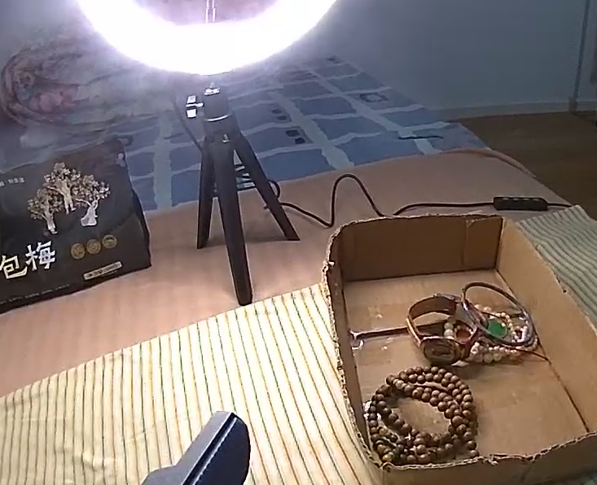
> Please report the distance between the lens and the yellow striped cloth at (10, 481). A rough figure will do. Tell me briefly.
32 cm, roughly.
